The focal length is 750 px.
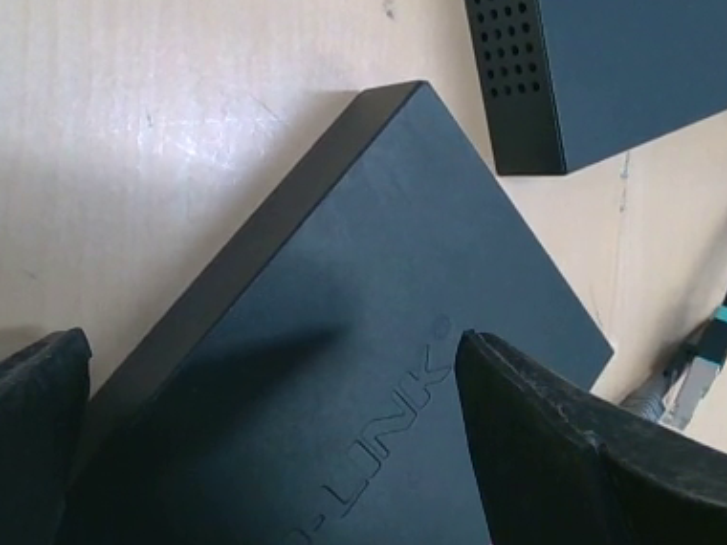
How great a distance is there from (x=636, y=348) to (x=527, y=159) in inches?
3.58

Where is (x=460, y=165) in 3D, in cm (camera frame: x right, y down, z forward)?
(2.1, -2.4, 16.8)

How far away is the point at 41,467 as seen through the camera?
118mm

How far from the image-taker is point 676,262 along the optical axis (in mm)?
265

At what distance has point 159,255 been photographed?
0.159 m

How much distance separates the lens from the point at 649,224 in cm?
25.4

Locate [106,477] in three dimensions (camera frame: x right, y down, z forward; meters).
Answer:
(-0.046, 0.037, 0.131)

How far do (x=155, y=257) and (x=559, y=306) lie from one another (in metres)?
0.100

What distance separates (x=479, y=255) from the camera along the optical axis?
17.4 cm

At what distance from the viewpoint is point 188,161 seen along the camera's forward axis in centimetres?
16.0

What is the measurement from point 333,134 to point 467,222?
3.7 cm

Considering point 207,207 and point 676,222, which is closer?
point 207,207

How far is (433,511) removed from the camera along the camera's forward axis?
0.176 meters

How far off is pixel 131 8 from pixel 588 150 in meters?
0.118

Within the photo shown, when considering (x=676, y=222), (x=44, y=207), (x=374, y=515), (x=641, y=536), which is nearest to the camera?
(x=641, y=536)

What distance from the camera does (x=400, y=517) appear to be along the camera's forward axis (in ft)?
0.560

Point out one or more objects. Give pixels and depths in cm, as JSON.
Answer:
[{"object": "black TP-LINK switch", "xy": [335, 446], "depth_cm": 15.8}]
